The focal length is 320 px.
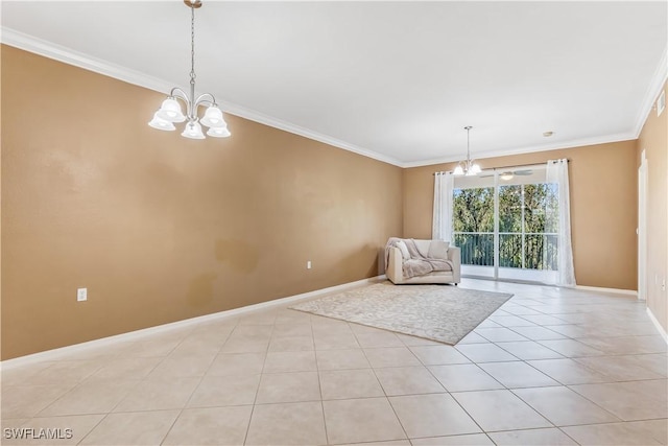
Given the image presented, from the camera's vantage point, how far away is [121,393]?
2.11m

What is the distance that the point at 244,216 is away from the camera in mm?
4188

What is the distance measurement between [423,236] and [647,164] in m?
4.01

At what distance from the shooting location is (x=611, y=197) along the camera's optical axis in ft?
17.5

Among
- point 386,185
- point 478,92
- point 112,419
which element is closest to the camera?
point 112,419

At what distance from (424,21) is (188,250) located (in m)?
3.21

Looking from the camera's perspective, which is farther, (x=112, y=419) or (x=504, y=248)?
(x=504, y=248)

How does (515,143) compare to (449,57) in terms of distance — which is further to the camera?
(515,143)

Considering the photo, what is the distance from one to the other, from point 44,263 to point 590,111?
6.30 meters

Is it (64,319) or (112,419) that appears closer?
(112,419)

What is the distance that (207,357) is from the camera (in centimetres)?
268

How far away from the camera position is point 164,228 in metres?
3.41

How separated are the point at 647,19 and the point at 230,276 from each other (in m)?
4.54

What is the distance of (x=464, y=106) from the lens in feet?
13.1

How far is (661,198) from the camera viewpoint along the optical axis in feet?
10.5

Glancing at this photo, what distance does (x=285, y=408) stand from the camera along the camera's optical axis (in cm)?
193

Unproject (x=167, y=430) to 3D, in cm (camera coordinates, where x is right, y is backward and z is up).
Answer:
(-91, -172, -113)

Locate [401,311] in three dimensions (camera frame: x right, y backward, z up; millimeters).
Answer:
(868, -4078, -1144)

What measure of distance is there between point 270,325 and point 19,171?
262 cm

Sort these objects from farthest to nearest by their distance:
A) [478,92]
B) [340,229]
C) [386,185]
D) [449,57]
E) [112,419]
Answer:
[386,185] → [340,229] → [478,92] → [449,57] → [112,419]

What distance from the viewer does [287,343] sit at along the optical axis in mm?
3023

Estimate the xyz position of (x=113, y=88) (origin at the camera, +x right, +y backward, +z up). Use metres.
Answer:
(-2.14, -3.06, 1.30)

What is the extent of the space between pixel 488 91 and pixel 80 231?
4385 millimetres
